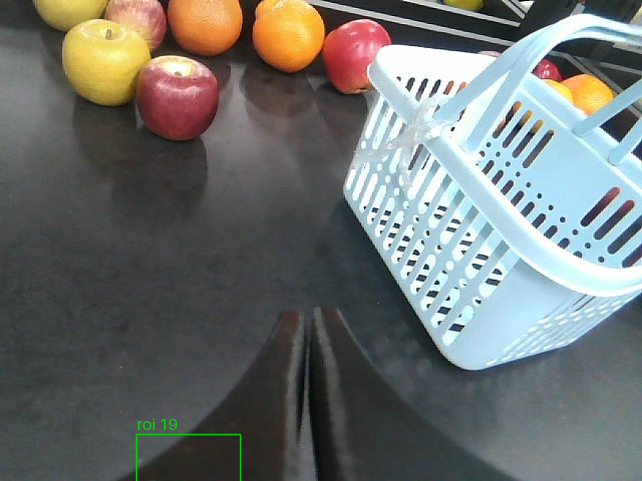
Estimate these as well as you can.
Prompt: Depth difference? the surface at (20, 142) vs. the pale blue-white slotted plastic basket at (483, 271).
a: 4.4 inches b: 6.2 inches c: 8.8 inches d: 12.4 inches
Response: a

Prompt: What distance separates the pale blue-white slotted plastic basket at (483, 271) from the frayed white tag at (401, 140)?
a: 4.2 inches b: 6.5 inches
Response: a

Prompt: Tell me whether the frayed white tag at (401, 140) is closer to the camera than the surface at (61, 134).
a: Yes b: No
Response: a

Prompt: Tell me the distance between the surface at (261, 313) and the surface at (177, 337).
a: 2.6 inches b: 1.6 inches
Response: a

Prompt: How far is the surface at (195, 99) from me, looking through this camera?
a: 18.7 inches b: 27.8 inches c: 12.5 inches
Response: a

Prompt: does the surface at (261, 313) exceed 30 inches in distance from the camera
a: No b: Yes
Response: a

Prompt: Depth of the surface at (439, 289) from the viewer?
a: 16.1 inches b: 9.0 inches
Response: a

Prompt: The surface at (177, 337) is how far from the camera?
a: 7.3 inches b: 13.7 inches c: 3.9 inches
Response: b

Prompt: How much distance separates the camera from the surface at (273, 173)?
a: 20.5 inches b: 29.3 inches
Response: a

